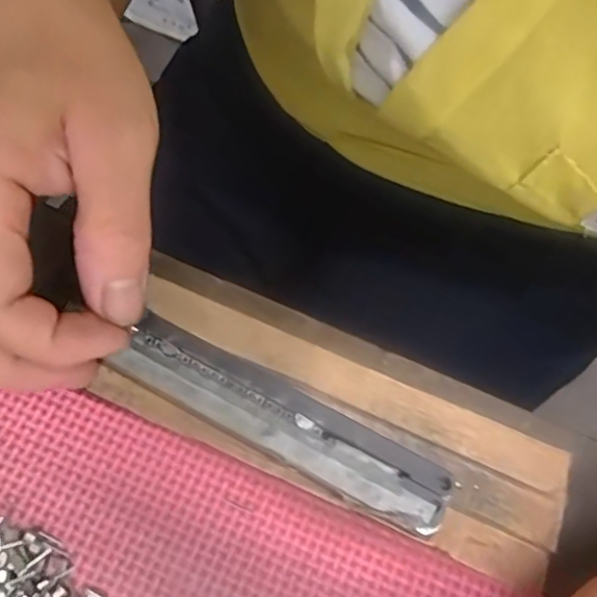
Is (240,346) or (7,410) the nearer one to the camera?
(7,410)

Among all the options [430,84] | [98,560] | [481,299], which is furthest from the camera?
[481,299]

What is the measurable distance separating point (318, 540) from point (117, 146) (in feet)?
0.457

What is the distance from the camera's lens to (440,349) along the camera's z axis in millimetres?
397

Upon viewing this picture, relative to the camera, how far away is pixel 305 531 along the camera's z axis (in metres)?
0.201

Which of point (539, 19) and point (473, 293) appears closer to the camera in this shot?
point (539, 19)

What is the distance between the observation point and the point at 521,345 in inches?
14.99

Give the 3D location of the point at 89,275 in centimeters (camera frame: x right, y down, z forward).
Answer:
(-6.2, -0.7, 18.1)

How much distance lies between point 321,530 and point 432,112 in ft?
0.499

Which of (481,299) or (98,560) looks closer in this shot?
(98,560)

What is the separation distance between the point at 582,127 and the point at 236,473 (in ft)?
0.547

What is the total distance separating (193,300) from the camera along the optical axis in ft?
0.777

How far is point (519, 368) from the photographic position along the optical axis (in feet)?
1.241

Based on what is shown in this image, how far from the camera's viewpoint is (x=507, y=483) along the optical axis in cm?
22.1

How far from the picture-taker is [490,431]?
0.225m

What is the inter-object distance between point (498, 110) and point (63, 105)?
14.3cm

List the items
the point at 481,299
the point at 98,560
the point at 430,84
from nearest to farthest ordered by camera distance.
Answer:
the point at 98,560 → the point at 430,84 → the point at 481,299

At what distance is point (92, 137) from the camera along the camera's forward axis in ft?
0.557

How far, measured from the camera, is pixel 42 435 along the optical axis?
0.207 meters

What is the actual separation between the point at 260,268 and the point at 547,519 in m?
0.257

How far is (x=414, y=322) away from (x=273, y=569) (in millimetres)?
239

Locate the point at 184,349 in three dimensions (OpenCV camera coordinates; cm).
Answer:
(-3.8, 1.7, 20.2)

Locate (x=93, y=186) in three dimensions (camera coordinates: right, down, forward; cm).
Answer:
(-5.9, -3.2, 17.3)
